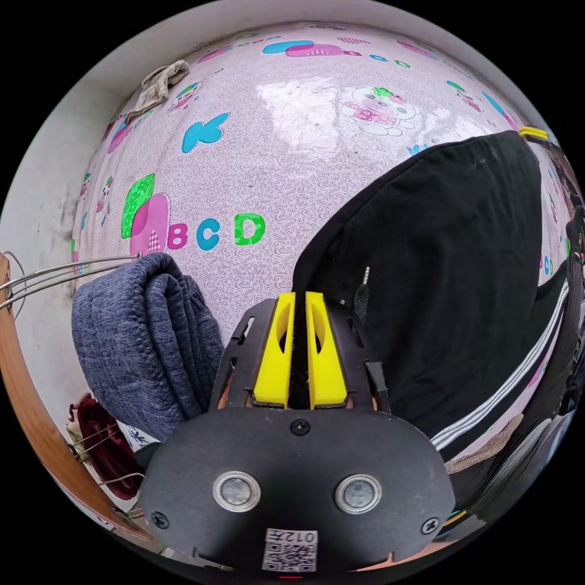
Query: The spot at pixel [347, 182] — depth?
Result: ~0.191 m.
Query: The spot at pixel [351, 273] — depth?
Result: ~0.193 m.
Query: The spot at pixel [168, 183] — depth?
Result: ~0.232 m.
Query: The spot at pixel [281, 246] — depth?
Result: ~0.217 m.
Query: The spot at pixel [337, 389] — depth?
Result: ~0.065 m.
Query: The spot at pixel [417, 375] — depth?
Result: ~0.193 m.
